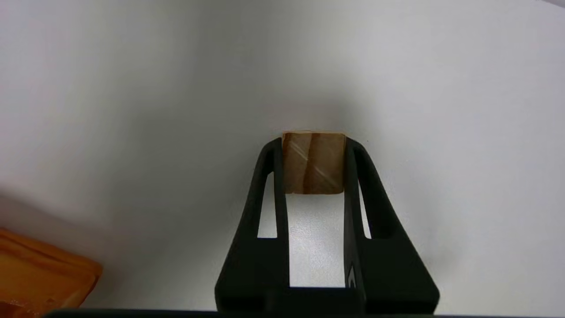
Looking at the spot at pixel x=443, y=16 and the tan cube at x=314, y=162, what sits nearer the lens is the tan cube at x=314, y=162.
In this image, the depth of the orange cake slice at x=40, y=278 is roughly 10.1 centimetres.
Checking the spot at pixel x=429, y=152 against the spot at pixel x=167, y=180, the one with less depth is the spot at pixel x=167, y=180.
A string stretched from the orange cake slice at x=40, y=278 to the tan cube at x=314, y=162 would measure 11.0 centimetres.
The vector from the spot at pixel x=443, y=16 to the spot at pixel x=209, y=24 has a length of 12.3 centimetres.
